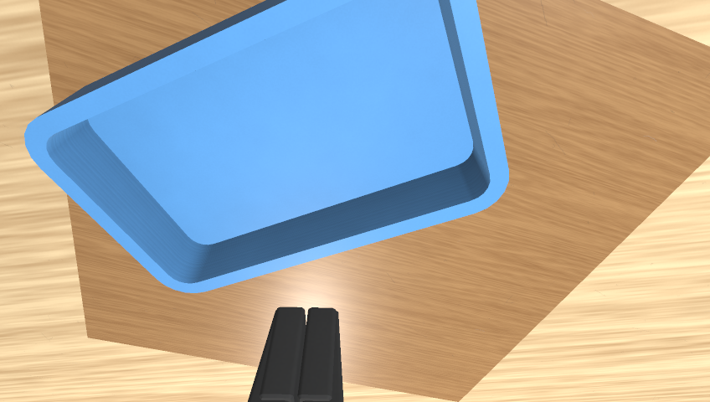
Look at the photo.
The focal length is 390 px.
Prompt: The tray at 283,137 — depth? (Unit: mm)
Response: 190 mm.

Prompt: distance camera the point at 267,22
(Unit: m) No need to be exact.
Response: 0.13 m.

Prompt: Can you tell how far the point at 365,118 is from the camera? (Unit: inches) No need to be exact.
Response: 7 in.

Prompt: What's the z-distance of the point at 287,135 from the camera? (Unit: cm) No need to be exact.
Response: 19 cm.

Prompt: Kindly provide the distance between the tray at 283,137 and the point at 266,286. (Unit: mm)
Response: 117 mm.

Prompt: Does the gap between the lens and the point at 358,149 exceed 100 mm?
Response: Yep.

